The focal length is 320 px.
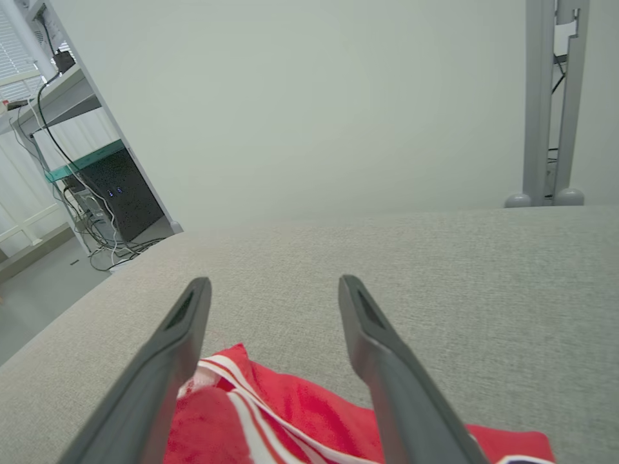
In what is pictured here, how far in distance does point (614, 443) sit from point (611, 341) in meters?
0.061

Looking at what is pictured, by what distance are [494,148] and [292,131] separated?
375mm

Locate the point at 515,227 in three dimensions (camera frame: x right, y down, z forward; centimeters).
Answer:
(18.3, -0.4, 30.8)

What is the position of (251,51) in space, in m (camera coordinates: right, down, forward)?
(-0.116, -0.355, 0.646)

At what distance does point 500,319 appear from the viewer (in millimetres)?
217

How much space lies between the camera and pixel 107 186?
60.92 inches

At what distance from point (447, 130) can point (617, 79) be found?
217 mm

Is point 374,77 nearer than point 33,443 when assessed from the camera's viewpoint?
No

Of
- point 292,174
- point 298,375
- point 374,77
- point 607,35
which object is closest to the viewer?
point 298,375

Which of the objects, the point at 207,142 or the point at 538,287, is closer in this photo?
the point at 538,287

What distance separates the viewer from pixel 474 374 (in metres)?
0.188

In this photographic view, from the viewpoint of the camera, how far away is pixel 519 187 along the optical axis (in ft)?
1.947

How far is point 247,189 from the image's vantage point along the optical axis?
0.845 metres

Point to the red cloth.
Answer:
[277,412]

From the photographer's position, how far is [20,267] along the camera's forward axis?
203.1 cm

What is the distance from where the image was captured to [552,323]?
206mm

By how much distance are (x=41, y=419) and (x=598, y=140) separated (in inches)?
31.31

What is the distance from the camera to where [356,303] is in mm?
92
